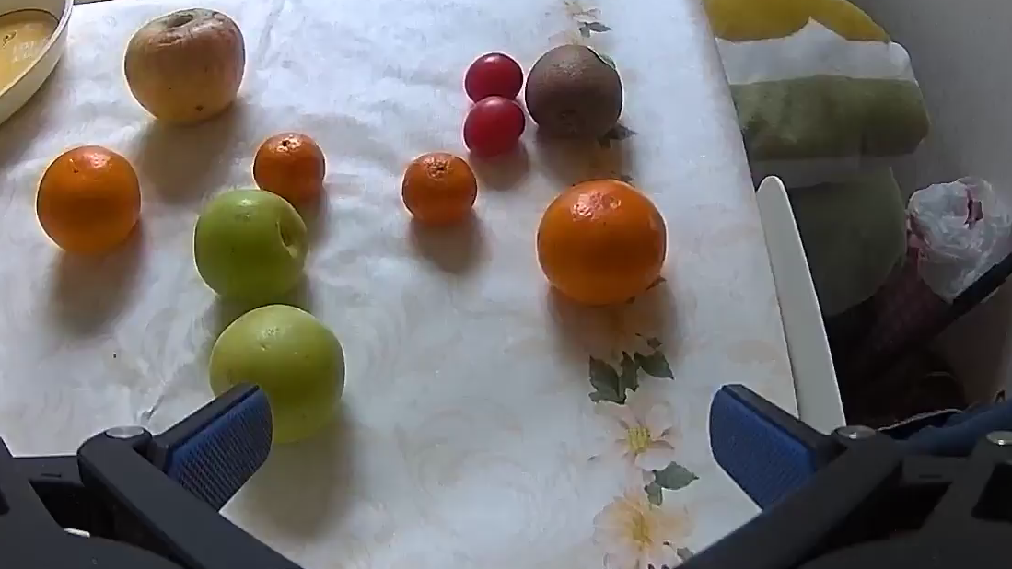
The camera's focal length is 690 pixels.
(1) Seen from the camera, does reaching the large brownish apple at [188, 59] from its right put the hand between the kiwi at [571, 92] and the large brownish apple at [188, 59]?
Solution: Yes.
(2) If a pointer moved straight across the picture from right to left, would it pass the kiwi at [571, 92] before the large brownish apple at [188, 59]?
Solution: Yes.
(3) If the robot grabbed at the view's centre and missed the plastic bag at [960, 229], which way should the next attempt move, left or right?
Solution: Right.
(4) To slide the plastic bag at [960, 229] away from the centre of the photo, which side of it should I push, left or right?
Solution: Left.
